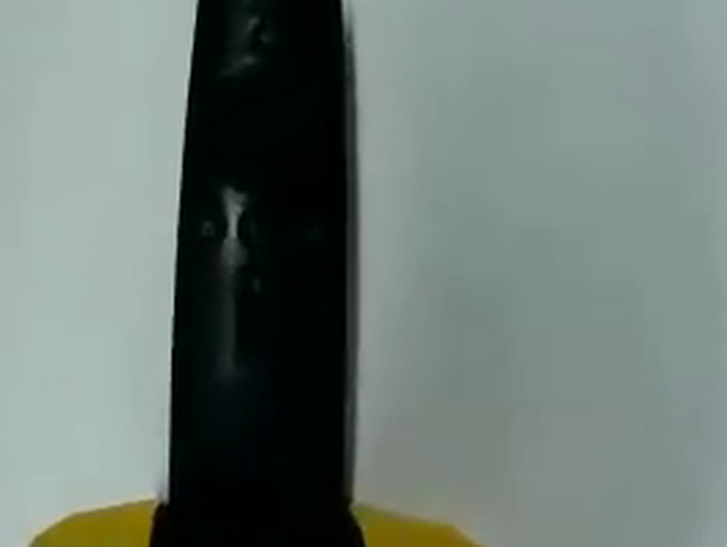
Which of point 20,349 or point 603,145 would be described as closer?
point 20,349

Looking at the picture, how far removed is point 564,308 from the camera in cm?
14.0

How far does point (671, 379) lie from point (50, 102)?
18.4cm

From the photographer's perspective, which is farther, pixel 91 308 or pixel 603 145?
pixel 603 145

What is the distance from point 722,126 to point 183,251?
164mm

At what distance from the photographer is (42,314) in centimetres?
12.4

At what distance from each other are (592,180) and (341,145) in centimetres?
7.0

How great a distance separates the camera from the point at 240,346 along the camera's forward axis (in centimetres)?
11.4

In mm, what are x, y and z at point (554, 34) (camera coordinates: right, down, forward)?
(58, -67, 151)

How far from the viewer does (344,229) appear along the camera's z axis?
0.125m

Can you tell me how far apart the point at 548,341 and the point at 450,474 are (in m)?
0.040

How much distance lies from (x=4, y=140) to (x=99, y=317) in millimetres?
56

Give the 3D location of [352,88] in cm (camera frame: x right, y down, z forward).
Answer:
(-0.2, -4.7, 14.1)

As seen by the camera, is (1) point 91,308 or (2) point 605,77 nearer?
(1) point 91,308

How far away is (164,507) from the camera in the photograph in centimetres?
10.6

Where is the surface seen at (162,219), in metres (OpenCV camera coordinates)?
(-0.048, -0.013, 0.131)

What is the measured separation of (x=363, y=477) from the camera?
129 mm

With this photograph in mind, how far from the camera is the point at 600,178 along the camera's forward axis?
0.478ft

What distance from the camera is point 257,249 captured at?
0.382ft

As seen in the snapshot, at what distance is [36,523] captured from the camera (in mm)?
117

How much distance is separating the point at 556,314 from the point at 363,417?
54 millimetres
